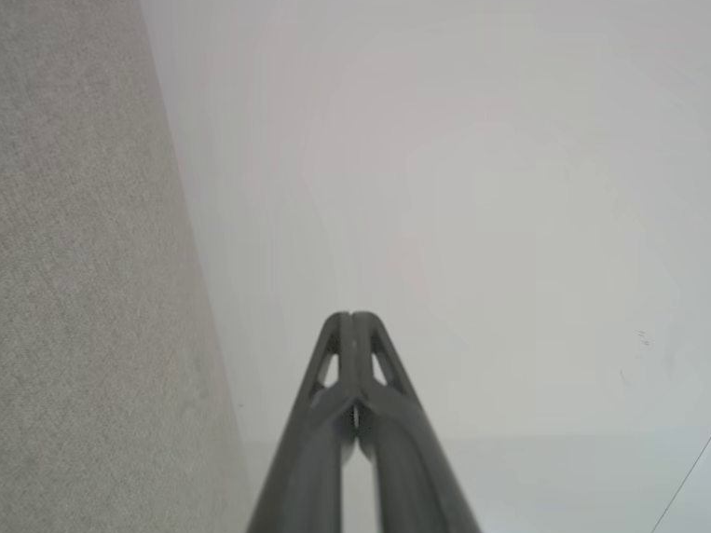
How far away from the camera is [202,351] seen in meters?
0.38

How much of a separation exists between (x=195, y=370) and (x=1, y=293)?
0.634 ft

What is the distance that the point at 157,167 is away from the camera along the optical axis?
311 mm

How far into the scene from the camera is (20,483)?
0.18 m

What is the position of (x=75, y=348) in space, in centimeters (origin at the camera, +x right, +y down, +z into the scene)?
(-13.3, 3.9, 21.8)

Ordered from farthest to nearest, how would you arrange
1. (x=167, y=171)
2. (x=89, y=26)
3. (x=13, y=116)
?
(x=167, y=171)
(x=89, y=26)
(x=13, y=116)

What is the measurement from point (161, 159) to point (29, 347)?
17.1cm

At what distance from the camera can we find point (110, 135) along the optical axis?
0.833 ft

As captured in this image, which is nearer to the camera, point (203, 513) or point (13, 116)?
point (13, 116)

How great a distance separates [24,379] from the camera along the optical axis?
188mm

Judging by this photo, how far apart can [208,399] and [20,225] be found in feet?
0.76

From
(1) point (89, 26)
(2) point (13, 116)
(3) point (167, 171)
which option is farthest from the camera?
(3) point (167, 171)

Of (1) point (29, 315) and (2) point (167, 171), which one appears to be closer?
(1) point (29, 315)

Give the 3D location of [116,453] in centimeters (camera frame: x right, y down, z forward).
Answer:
(-12.7, 10.0, 24.6)

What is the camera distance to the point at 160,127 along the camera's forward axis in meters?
0.32

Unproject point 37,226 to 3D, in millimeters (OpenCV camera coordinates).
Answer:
(-138, -17, 197)

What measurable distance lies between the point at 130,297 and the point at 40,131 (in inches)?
4.04

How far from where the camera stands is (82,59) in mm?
233

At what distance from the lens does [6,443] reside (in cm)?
17.8

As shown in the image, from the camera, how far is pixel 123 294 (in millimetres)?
258

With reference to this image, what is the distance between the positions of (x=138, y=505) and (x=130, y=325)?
0.337ft
